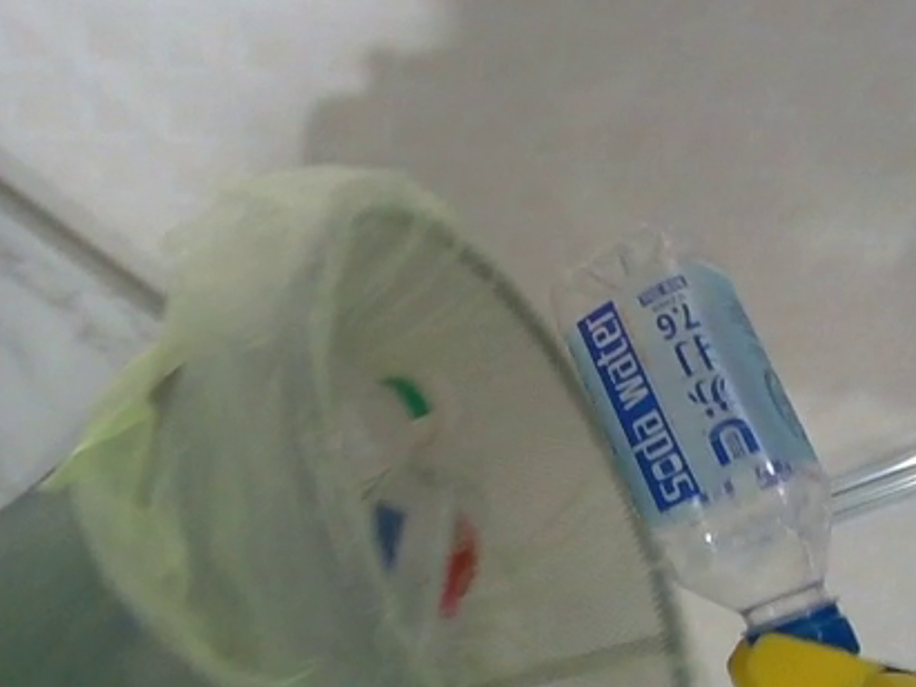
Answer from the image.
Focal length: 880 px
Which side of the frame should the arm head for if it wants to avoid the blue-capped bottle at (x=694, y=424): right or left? left
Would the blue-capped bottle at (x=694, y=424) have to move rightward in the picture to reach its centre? no
